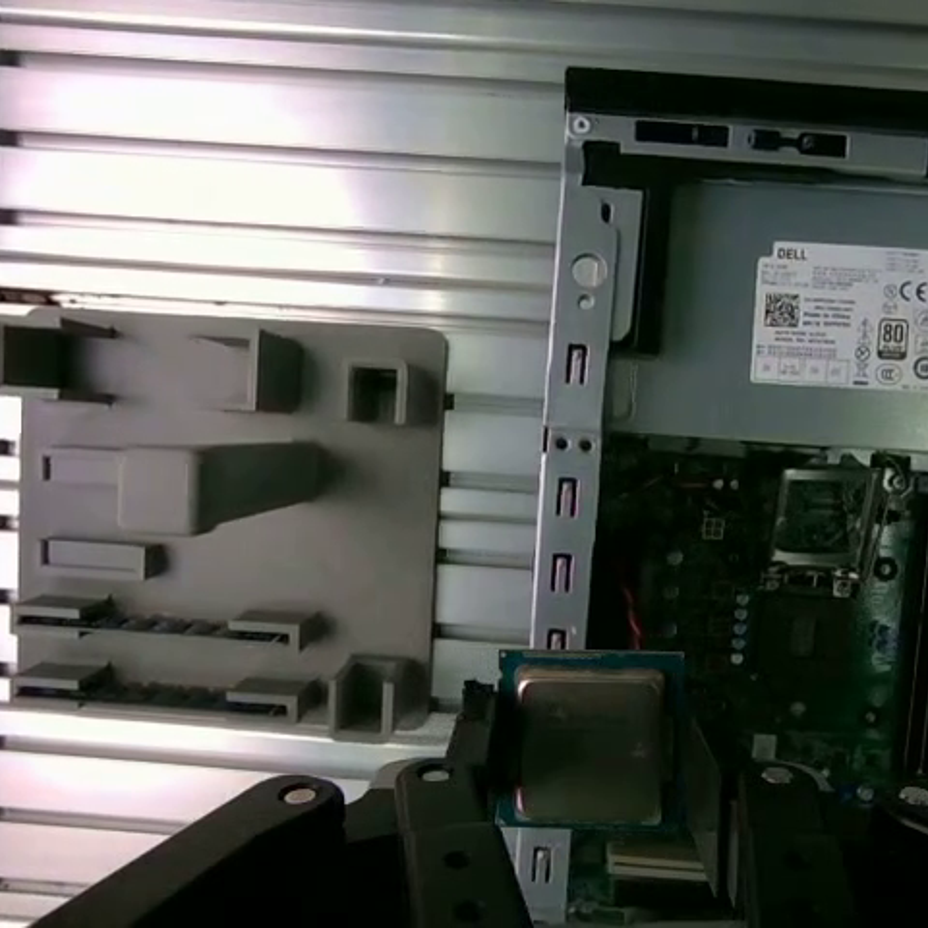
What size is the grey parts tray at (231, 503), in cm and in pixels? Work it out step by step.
Real size ≈ 21.7 cm
Edges: (20, 515), (435, 536)
Size in pixels = √((435 - 20)² + (536 - 515)²) = 416 px
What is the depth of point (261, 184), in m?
0.39
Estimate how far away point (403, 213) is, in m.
0.39
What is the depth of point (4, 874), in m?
0.41
